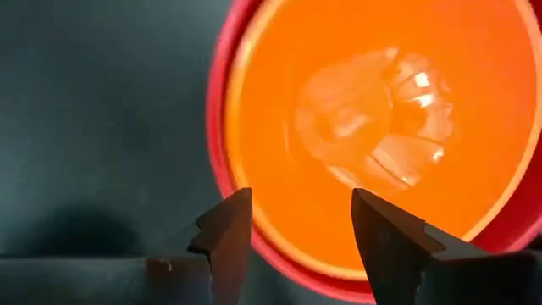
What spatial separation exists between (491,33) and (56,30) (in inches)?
11.67

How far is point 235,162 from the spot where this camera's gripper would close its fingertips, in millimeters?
43

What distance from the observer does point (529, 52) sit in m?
0.153

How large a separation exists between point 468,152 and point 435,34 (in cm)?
8.2

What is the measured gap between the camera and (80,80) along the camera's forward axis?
213 millimetres

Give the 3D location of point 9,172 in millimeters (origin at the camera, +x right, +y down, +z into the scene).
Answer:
(-207, 15, 215)

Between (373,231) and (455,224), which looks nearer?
(373,231)

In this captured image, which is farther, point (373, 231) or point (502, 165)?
point (502, 165)

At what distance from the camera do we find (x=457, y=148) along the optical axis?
0.625 feet

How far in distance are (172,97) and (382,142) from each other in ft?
0.551

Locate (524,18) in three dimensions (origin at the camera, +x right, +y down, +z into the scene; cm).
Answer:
(13.6, -7.3, 14.6)

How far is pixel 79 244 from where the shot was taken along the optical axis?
0.227 metres

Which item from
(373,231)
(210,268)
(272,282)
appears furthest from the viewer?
(272,282)

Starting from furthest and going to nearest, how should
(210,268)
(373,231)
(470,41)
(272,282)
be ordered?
(272,282)
(470,41)
(373,231)
(210,268)

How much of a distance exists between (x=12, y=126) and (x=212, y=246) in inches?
9.63

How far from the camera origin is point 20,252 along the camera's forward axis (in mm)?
222

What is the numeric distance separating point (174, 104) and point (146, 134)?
3.3 centimetres

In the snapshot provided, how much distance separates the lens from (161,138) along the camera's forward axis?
0.739ft

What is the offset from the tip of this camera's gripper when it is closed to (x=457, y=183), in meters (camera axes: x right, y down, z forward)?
(0.117, 0.002, 0.077)

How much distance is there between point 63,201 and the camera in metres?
0.222

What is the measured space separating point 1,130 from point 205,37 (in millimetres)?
174

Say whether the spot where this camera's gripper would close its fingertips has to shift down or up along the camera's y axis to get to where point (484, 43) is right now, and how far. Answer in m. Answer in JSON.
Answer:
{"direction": "up", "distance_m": 0.085}

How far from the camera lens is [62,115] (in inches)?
8.45

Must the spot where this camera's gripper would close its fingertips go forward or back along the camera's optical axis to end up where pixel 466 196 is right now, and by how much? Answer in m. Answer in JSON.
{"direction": "forward", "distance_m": 0.072}

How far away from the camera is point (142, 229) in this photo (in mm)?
231

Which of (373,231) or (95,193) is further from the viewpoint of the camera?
(95,193)

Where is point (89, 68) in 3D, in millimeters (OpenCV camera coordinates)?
(-142, -67, 212)
